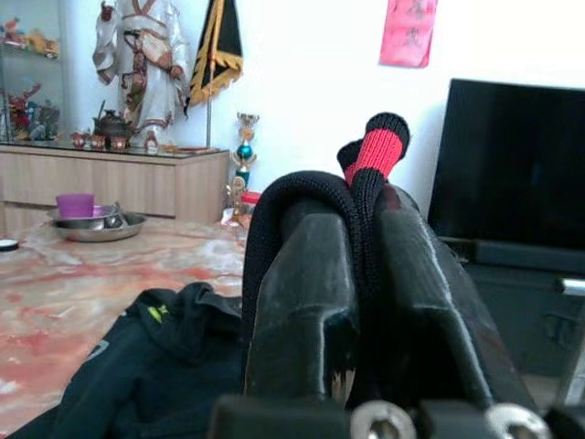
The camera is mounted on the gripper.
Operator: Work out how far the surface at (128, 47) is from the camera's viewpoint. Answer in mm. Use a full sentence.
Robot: The distance between the lens and the surface at (128, 47) is 1329 mm.
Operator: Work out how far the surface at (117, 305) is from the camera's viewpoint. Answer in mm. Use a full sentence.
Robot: The distance between the lens and the surface at (117, 305) is 515 mm.
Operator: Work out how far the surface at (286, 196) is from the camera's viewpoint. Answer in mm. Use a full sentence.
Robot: The distance between the lens and the surface at (286, 196) is 86 mm.
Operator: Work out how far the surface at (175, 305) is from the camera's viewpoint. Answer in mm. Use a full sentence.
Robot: The distance between the lens and the surface at (175, 305) is 380 mm.
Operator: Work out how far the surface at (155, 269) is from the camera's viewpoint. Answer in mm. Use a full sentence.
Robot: The distance between the lens and the surface at (155, 269) is 668 mm.
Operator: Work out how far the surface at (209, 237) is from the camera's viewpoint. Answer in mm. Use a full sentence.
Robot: The distance between the lens and the surface at (209, 237) is 897 mm.
